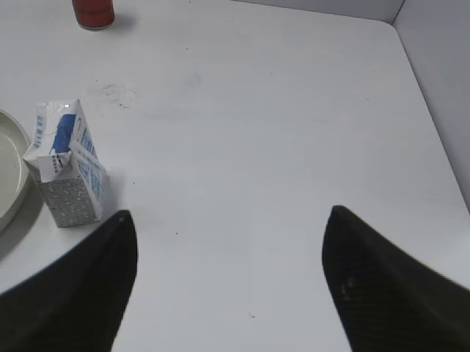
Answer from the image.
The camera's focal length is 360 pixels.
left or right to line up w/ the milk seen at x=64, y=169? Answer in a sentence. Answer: It's left for the milk seen at x=64, y=169.
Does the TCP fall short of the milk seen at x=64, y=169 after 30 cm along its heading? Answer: no
